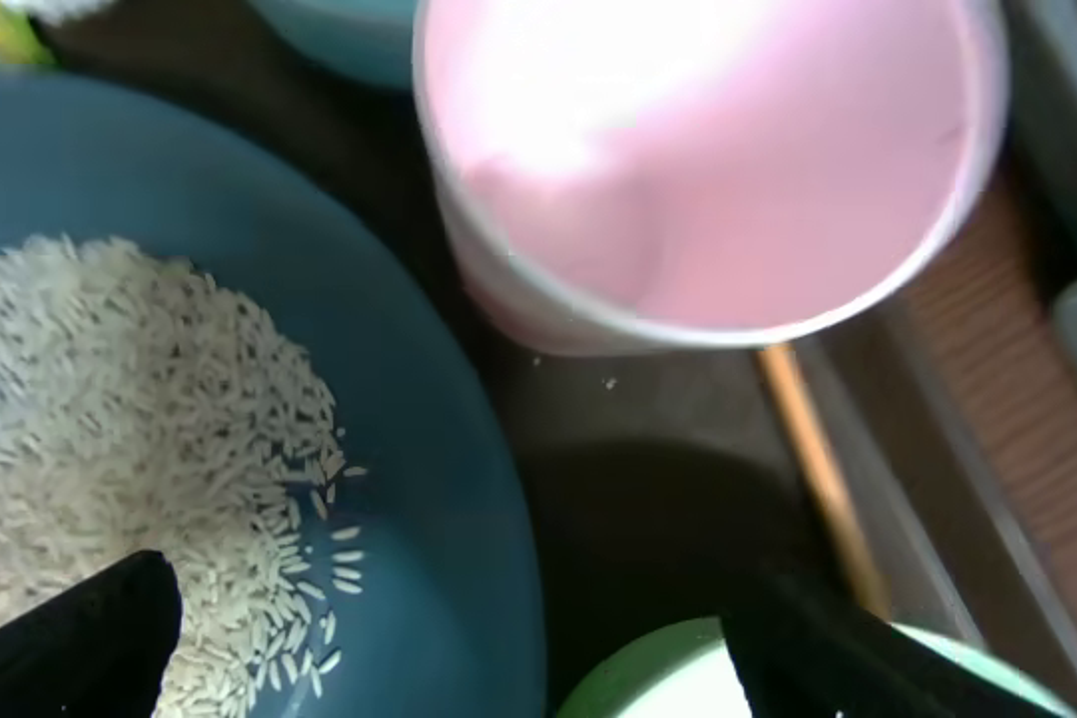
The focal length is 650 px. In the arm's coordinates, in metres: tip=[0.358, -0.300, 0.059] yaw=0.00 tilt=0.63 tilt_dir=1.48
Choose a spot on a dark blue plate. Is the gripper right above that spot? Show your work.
Dark blue plate: pixel (403, 399)
Spot straight below the gripper: (433, 558)
Error right in the picture ~ -0.006 m
Error up in the picture ~ 0.031 m
Picture right, in the arm's axes = (cos(yaw), sin(yaw)) = (cos(0.00), sin(0.00)) = (1.000, 0.000)
Picture up, in the arm's axes = (-sin(yaw), cos(yaw)) = (0.000, 1.000)
Move = error right * picture right + error up * picture up = -0.006 * (1.000, 0.000) + 0.031 * (0.000, 1.000) = (-0.006, 0.031) m
Goal = tip + move = (0.358, -0.300) + (-0.006, 0.031) = (0.352, -0.269) m
Length of the move = sqrt((-0.006)**2 + 0.031**2) = 0.032 m
Lined up (within 0.02 m)? 0.032 >= 0.02, so no
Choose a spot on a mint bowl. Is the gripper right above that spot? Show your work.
Mint bowl: pixel (683, 669)
Spot straight below the gripper: (433, 558)
Error right in the picture ~ 0.043 m
Error up in the picture ~ -0.016 m
Picture right, in the arm's axes = (cos(yaw), sin(yaw)) = (cos(0.00), sin(0.00)) = (1.000, 0.000)
Picture up, in the arm's axes = (-sin(yaw), cos(yaw)) = (0.000, 1.000)
Move = error right * picture right + error up * picture up = 0.043 * (1.000, 0.000) + (-0.016) * (0.000, 1.000) = (0.043, -0.016) m
Goal = tip + move = (0.358, -0.300) + (0.043, -0.016) = (0.401, -0.316) m
Length of the move = sqrt(0.043**2 + (-0.016)**2) = 0.046 m
Lined up (within 0.02 m)? 0.046 >= 0.02, so no
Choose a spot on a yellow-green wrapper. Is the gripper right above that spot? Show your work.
Yellow-green wrapper: pixel (6, 30)
Spot straight below the gripper: (433, 558)
Error right in the picture ~ -0.106 m
Error up in the picture ~ 0.123 m
Picture right, in the arm's axes = (cos(yaw), sin(yaw)) = (cos(0.00), sin(0.00)) = (1.000, 0.000)
Picture up, in the arm's axes = (-sin(yaw), cos(yaw)) = (0.000, 1.000)
Move = error right * picture right + error up * picture up = -0.106 * (1.000, 0.000) + 0.123 * (0.000, 1.000) = (-0.106, 0.123) m
Goal = tip + move = (0.358, -0.300) + (-0.106, 0.123) = (0.252, -0.177) m
Length of the move = sqrt((-0.106)**2 + 0.123**2) = 0.162 m
Lined up (within 0.02 m)? 0.162 >= 0.02, so no
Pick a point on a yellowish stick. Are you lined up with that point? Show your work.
Yellowish stick: pixel (824, 479)
Spot straight below the gripper: (433, 558)
Error right in the picture ~ 0.099 m
Error up in the picture ~ 0.016 m
Picture right, in the arm's axes = (cos(yaw), sin(yaw)) = (cos(0.00), sin(0.00)) = (1.000, 0.000)
Picture up, in the arm's axes = (-sin(yaw), cos(yaw)) = (0.000, 1.000)
Move = error right * picture right + error up * picture up = 0.099 * (1.000, 0.000) + 0.016 * (0.000, 1.000) = (0.099, 0.016) m
Goal = tip + move = (0.358, -0.300) + (0.099, 0.016) = (0.457, -0.284) m
Length of the move = sqrt(0.099**2 + 0.016**2) = 0.100 m
Lined up (within 0.02 m)? 0.100 >= 0.02, so no
